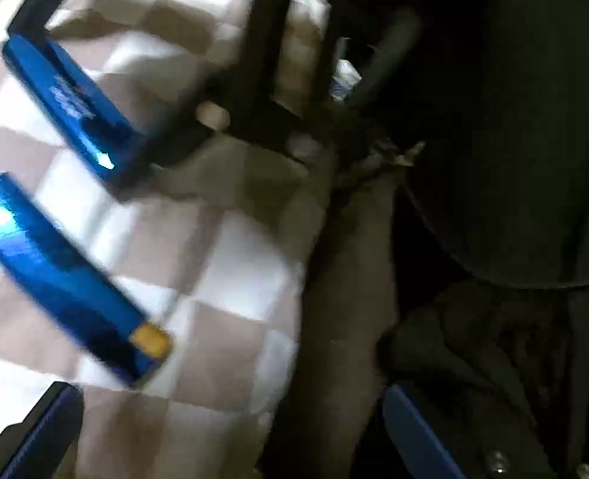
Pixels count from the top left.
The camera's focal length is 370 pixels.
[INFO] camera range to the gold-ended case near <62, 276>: 97 mm
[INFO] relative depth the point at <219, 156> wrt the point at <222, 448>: 32 mm
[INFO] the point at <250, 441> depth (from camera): 124 mm
